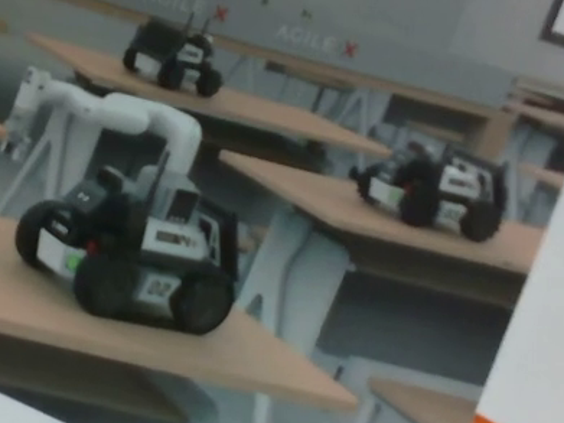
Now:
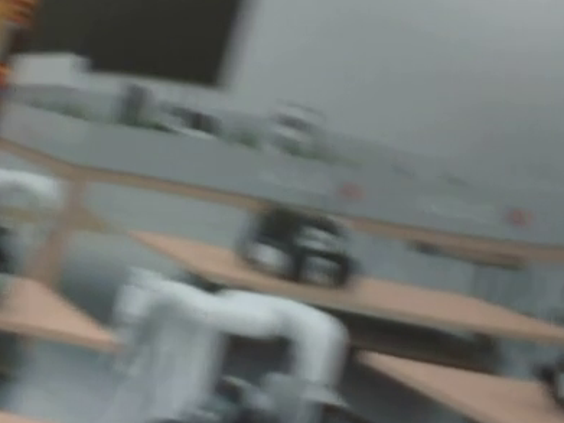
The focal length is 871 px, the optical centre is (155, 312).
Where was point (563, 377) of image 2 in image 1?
[372, 181]
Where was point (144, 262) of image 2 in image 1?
[36, 61]
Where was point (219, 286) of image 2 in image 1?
[103, 88]
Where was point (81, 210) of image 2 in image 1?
out of view
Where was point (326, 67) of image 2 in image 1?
out of view
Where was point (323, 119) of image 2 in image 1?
out of view
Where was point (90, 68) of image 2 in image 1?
out of view
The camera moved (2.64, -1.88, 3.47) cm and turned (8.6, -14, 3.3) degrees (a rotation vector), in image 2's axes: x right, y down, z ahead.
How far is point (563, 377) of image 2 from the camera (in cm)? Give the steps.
Match in image 1: (372, 181)
Lens distortion: small
Corrected for the turn = (372, 181) rotated by (-8.6, 14, -3.3) degrees = (608, 287)
Shift in y = 287 - 377 = -90 px
Pixels from centre = 287 - 312 = -25 px
Depth = (focal length * move down - pixels from centre * move ahead) / shift = (871 * (-1.88) - (-25) * 3.47) / (-90) = (-1637.48 - (-86.75)) / (-90) = -1550.73 / (-90) = 17.2 cm
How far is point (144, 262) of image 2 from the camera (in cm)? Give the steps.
Match in image 1: (36, 61)
Lens distortion: small
Corrected for the turn = (36, 61) rotated by (-8.6, 14, -3.3) degrees = (240, 200)
Shift in x = 240 - 144 = 96 px
Pixels from centre = 240 - 155 = 85 px
Depth = (focal length * move right - pixels from centre * move ahead) / shift = (871 * 2.64 - 85 * 3.47) / 96 = (2299.44 - 294.95) / 96 = 2004.49 / 96 = 20.9 cm
